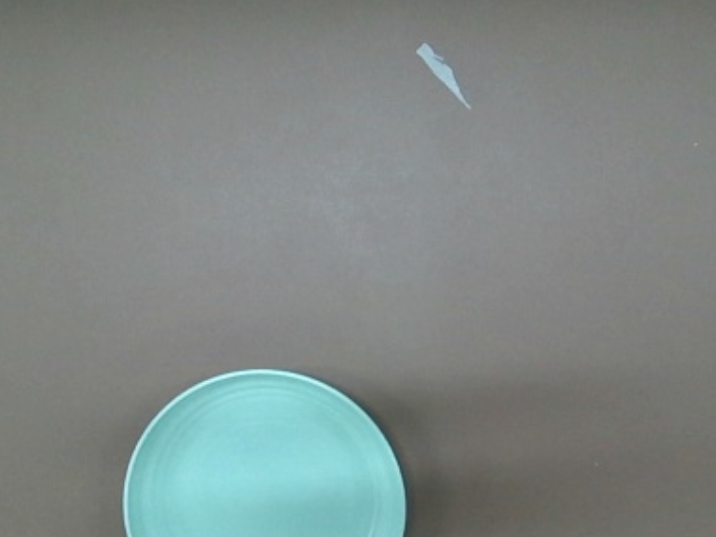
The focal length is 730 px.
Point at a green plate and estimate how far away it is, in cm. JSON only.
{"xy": [264, 487], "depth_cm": 52.8}
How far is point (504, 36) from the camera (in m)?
0.506
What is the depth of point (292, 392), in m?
0.517
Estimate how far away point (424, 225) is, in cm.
51.8
